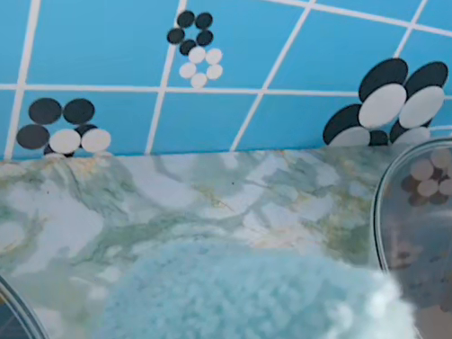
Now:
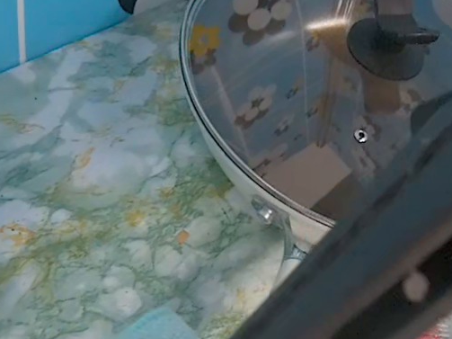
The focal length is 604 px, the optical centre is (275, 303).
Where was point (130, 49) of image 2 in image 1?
[318, 173]
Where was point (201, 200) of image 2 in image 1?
hidden
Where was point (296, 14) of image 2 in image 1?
out of view
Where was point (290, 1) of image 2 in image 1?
out of view
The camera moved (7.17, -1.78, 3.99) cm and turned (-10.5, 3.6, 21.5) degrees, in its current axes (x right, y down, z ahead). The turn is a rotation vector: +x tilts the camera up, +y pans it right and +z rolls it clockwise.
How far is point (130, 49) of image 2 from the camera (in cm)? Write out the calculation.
In image 1: (318, 173)
Lens distortion: small, but non-square pixels can throw off triangulation
Depth ≈ 56.5 cm
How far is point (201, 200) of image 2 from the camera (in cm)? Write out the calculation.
In image 1: hidden, so can't triangulate
Depth ≈ 50.3 cm
